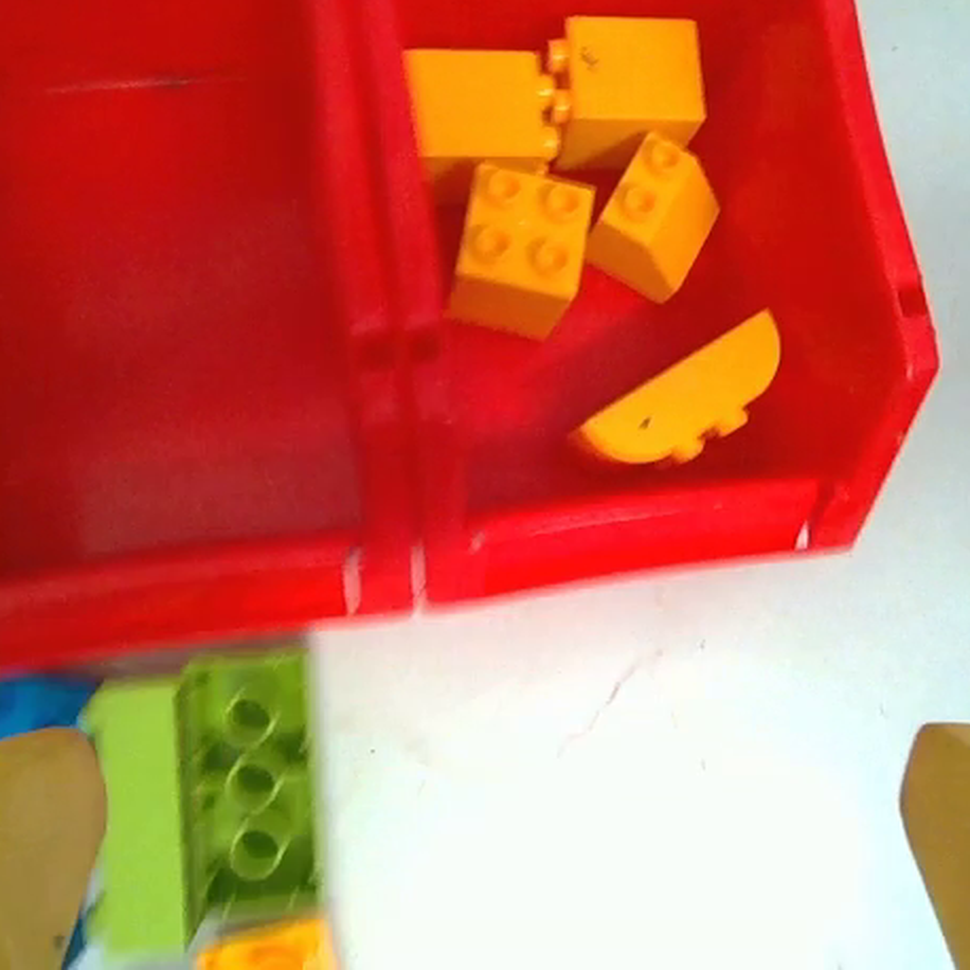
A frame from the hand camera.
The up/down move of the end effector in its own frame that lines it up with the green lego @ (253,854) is 4.3 inches down.
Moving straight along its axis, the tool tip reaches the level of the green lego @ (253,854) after 3.0 inches.
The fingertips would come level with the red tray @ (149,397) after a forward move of 6.1 inches.
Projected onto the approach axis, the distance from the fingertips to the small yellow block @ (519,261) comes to 5.9 inches.
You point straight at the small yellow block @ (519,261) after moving 0.2 inches right and 1.0 inches up.
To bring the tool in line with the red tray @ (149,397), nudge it left.
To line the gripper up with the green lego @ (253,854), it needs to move 2.4 inches left.
